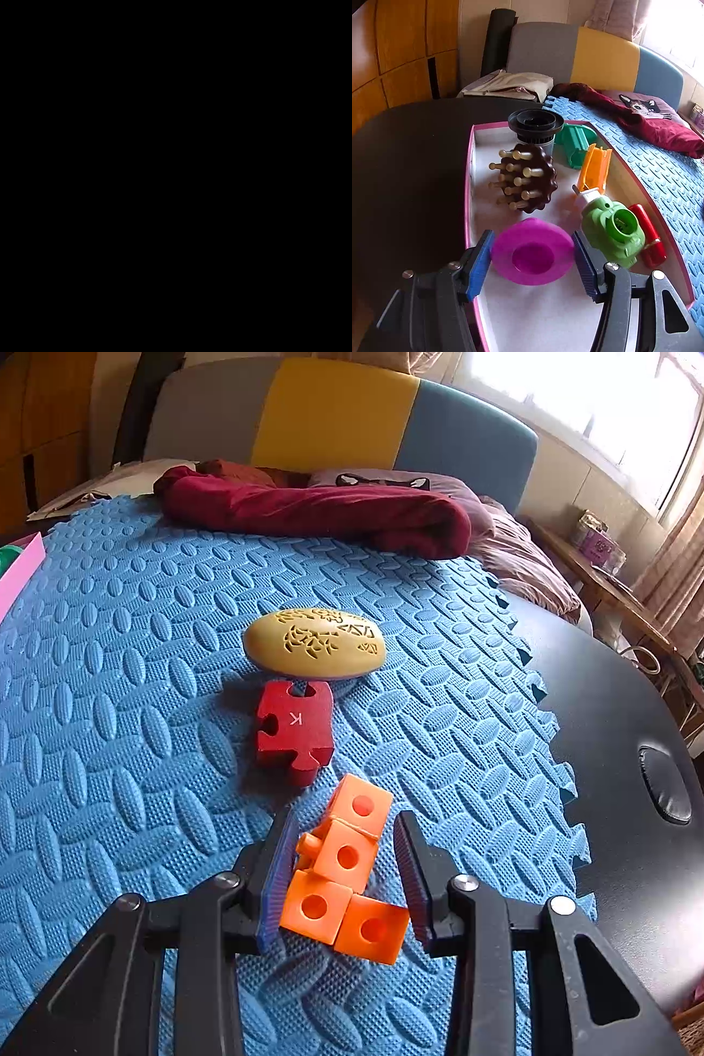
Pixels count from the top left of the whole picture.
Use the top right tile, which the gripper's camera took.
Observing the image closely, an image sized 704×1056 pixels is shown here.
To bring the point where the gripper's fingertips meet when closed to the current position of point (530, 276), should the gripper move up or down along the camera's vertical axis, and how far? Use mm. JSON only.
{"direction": "down", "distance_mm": 22}

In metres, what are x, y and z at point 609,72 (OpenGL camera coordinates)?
(0.447, 0.590, -0.714)

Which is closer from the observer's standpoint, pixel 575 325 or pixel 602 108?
pixel 575 325

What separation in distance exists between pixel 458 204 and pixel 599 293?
168 mm

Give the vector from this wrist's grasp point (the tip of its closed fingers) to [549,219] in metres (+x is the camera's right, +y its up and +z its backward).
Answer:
(0.018, 0.002, -0.031)

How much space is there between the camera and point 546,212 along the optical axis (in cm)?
16.4

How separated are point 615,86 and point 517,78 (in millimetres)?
560

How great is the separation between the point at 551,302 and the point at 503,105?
0.389 metres

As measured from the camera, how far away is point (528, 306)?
0.329 ft

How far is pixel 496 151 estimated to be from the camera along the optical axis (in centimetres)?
22.5

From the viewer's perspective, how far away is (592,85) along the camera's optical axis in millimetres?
786

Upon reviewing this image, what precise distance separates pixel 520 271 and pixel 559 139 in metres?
0.187

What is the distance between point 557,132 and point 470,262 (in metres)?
0.135

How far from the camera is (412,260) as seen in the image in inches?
4.94

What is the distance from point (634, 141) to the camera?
0.974ft

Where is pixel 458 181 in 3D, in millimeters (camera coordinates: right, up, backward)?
(-91, -5, -204)

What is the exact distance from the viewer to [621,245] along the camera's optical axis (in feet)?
0.342

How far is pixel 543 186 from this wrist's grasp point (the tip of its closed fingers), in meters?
0.039

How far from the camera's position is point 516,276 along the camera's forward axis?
0.320ft

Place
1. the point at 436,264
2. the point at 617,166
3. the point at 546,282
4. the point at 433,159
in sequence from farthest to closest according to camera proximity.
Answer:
1. the point at 433,159
2. the point at 617,166
3. the point at 436,264
4. the point at 546,282

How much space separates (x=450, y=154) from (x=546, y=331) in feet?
0.849

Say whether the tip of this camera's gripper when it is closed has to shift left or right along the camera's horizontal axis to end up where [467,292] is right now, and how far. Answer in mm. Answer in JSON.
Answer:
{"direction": "left", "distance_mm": 31}

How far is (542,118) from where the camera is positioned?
0.559ft

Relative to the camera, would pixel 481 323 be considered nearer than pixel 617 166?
Yes

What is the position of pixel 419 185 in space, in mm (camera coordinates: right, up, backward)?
(-153, -10, -198)

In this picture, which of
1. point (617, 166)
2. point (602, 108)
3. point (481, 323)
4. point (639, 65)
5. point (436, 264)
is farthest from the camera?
point (639, 65)

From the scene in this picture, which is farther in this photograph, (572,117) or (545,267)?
(572,117)
